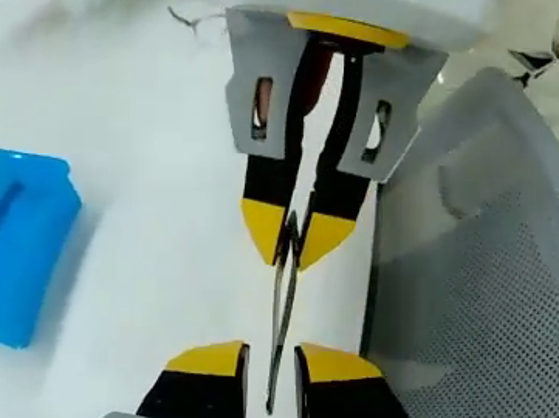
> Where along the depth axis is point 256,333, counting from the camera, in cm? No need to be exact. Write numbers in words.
Twenty-three centimetres.
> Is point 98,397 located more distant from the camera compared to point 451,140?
No.
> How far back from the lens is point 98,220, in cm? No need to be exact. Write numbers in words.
Twenty-seven centimetres.
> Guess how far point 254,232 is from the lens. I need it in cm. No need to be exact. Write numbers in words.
Sixteen centimetres.
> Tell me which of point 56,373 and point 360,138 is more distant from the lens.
Point 56,373.
